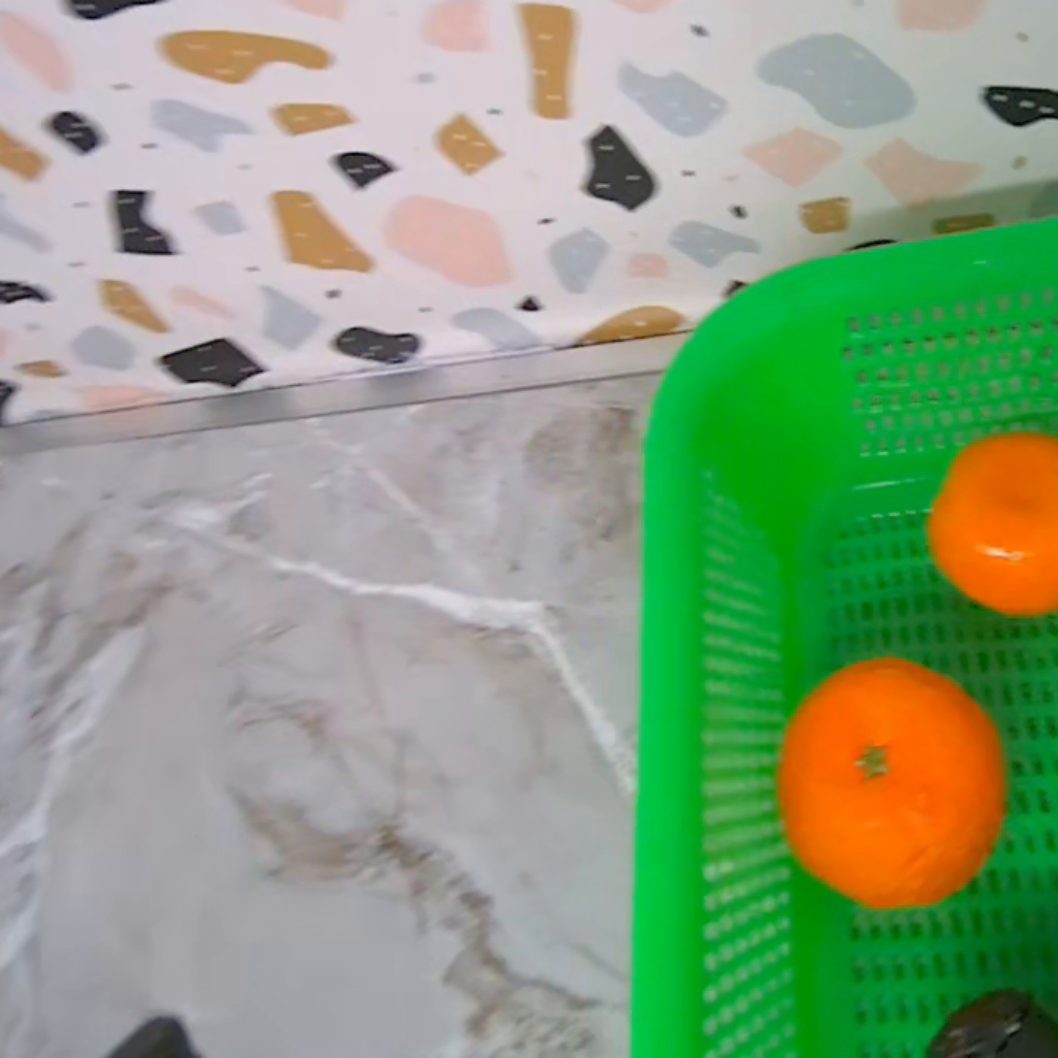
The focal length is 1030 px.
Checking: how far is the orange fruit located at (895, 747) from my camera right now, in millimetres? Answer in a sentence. The estimated depth of the orange fruit located at (895, 747) from the camera is 314 mm.
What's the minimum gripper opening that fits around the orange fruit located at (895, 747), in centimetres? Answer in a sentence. The width of the orange fruit located at (895, 747) is 6.9 cm.
